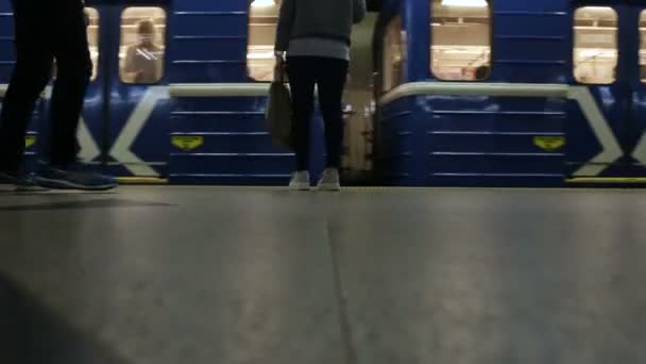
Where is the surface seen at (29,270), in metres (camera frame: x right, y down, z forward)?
(-0.62, 0.19, 1.62)

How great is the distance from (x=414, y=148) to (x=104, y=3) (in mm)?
2785

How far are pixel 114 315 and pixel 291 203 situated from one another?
2189 mm

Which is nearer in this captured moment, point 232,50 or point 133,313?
point 133,313

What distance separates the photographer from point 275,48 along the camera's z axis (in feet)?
15.0

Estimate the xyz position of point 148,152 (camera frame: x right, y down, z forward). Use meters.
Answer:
(-1.38, -0.23, 6.13)

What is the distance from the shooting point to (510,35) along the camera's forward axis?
598 cm

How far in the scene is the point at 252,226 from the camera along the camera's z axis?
245 cm

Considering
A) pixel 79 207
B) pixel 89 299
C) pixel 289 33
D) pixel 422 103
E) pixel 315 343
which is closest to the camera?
pixel 315 343

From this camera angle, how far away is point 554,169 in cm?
590

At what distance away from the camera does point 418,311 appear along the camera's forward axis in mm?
1321

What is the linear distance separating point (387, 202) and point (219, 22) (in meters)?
3.09

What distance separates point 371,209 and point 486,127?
9.57 ft

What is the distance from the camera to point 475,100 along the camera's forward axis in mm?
5887

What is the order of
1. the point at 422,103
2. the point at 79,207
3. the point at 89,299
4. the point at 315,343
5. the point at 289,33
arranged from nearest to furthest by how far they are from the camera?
the point at 315,343
the point at 89,299
the point at 79,207
the point at 289,33
the point at 422,103

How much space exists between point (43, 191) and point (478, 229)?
2469mm

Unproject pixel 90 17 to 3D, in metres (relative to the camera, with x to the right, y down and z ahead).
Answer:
(-1.89, -1.34, 6.30)

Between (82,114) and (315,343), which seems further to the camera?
(82,114)

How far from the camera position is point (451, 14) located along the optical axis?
19.7 feet

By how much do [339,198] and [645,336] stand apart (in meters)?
2.72

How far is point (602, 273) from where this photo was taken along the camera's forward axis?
1.67 metres

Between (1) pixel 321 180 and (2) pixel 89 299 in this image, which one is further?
(1) pixel 321 180

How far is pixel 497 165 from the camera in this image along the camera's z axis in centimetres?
587
